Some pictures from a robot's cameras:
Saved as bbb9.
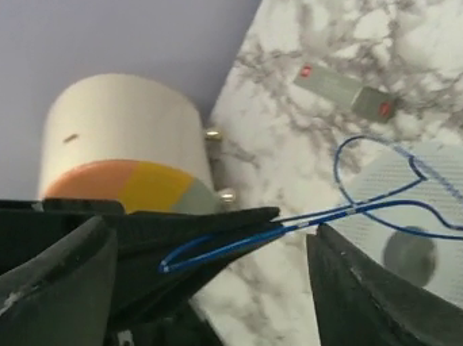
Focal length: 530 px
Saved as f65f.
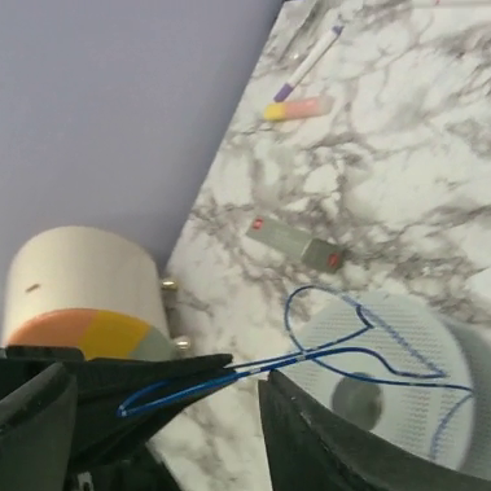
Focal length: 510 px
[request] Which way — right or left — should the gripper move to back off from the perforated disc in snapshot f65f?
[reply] left
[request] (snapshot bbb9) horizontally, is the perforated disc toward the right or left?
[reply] right
